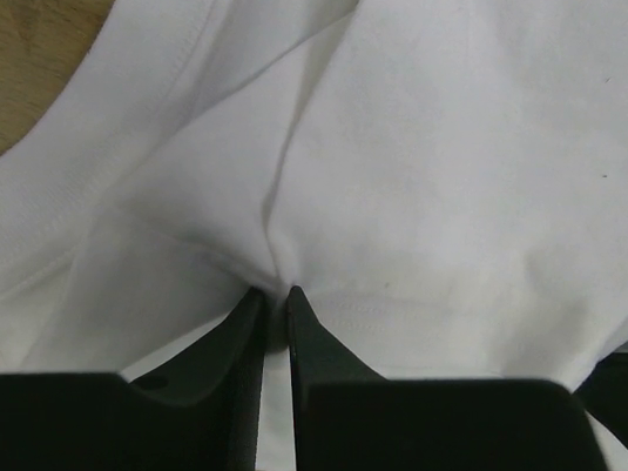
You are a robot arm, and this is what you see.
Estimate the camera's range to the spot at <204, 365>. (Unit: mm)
84
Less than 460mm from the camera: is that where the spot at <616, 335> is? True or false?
True.
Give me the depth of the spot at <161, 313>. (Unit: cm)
14.1
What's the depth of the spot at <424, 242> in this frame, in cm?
15.0
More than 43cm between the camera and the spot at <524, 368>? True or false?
False.
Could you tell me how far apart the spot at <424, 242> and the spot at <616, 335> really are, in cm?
10.2
